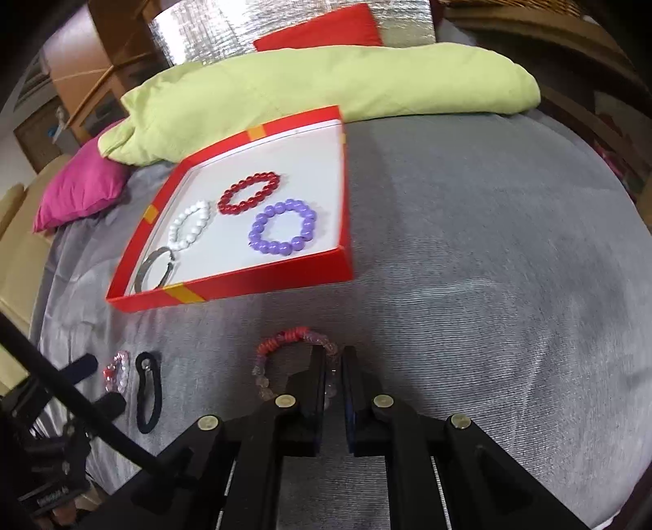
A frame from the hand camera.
real distance pixel x=361, y=166 to pixel x=192, y=340	21 centimetres
depth at pixel x=424, y=406	11 centimetres
pixel x=137, y=266 compared to pixel x=426, y=321, nearer	pixel x=426, y=321
Euclidean distance pixel x=137, y=266 to pixel x=424, y=406	32 centimetres
pixel x=426, y=321 → pixel x=255, y=399 length	11 centimetres
closer to camera (pixel x=378, y=372 vs pixel x=361, y=166)	pixel x=378, y=372
depth of pixel x=255, y=399	13 centimetres
